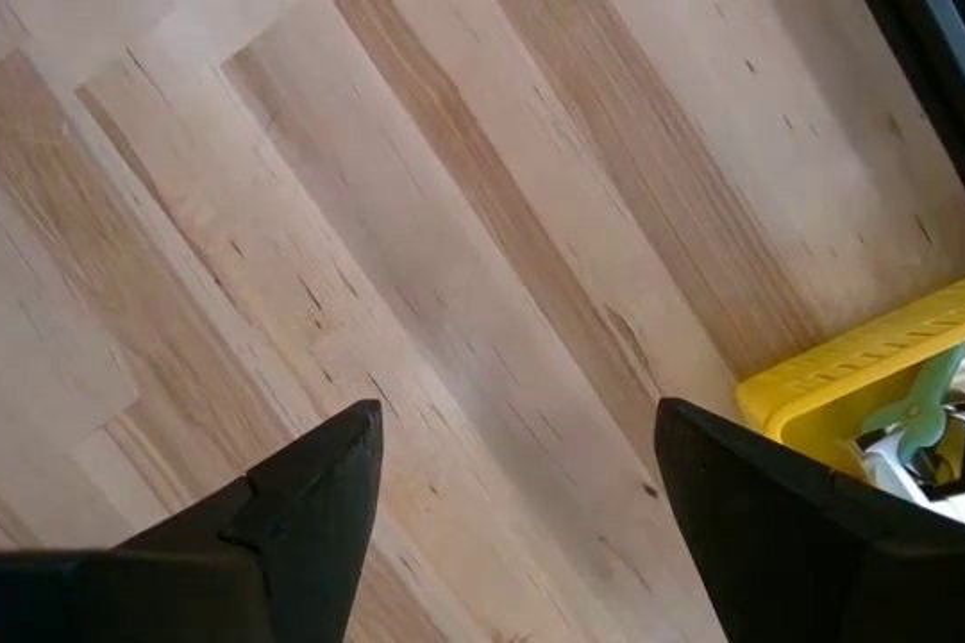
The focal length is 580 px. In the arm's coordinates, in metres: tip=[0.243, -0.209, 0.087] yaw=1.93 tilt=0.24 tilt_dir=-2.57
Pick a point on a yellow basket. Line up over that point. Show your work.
Yellow basket: at (806, 402)
Where the gripper would land: (518, 340)
Error right in the picture: about 0.075 m
Error up in the picture: about -0.008 m
Picture right, in the arm's axes = (cos(yaw), sin(yaw)) = (cos(1.93), sin(1.93)) = (-0.352, 0.936)
Picture up, in the arm's axes = (-sin(yaw), cos(yaw)) = (-0.936, -0.352)
Move = error right * picture right + error up * picture up = 0.075 * (-0.352, 0.936) + (-0.008) * (-0.936, -0.352) = (-0.019, 0.073) m
New position = tip + move = (0.243, -0.209) + (-0.019, 0.073) = (0.224, -0.136) m
Distance to move = sqrt((-0.019)^2 + 0.073^2) = 0.075 m
Lined up to begin with (within 0.02 m)? 0.075 >= 0.02, so no
